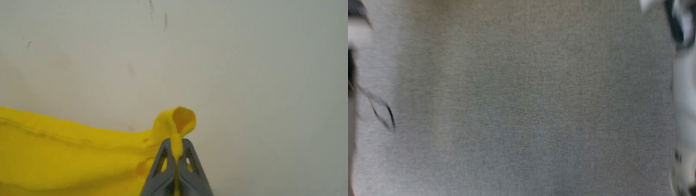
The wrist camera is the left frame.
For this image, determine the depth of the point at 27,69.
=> 0.303 m.
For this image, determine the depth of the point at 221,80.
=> 0.237 m.
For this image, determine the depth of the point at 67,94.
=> 0.304 m.
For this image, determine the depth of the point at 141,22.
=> 0.233 m.
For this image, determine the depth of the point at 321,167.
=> 0.251 m.
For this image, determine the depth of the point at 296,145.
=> 0.247 m.
